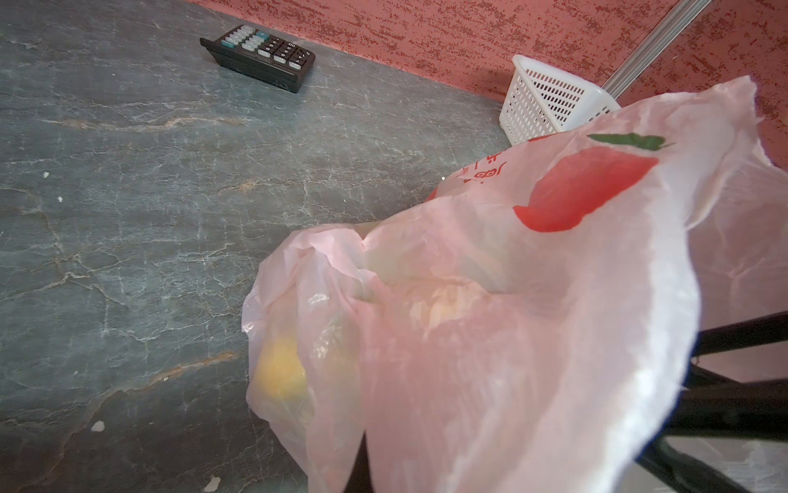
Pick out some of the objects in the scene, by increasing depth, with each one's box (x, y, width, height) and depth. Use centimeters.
1. black calculator: [200, 25, 115, 68], 38.8 cm
2. white plastic basket: [499, 55, 122, 90], 44.9 cm

